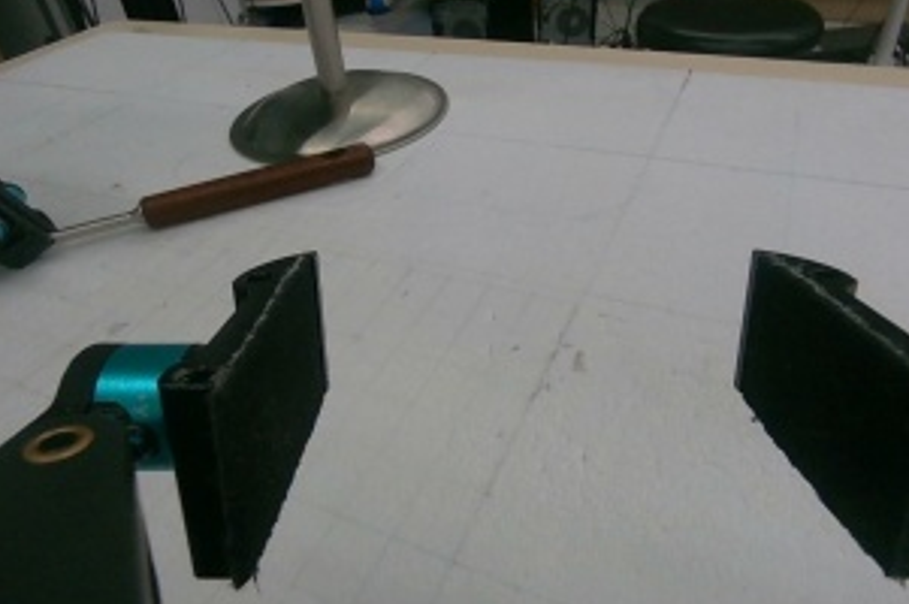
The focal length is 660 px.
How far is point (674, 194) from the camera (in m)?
0.332
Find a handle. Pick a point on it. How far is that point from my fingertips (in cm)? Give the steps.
Where the fingertips would meet: at (517, 309), depth ≈ 11.2 cm
Handle: at (255, 188), depth ≈ 35.8 cm
Ahead = object depth − fingertip depth = 35.8 − 11.2 = 24.6 cm
Right of the fingertips ≈ -12.3 cm
Down from the fingertips ≈ -5.1 cm
Distance = √(ahead² + right² + down²) = √(24.6² + (-12.3)² + (-5.1)²) = 28.0 cm
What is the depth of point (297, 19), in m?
2.973
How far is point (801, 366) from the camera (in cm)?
8.9
